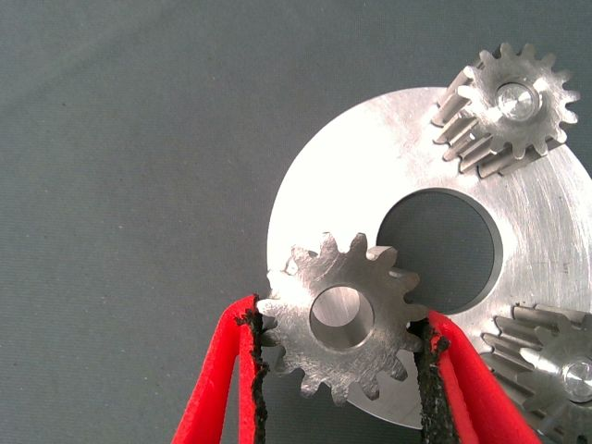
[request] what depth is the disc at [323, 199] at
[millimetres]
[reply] approx. 145 mm
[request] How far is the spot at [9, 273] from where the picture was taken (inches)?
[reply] approx. 5.8 in
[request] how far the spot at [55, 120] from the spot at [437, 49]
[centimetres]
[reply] approx. 17.2 cm
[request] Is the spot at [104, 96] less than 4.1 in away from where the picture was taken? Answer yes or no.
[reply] no
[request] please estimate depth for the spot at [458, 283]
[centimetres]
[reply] approx. 14.6 cm
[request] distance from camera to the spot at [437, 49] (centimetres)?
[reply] approx. 15.9 cm
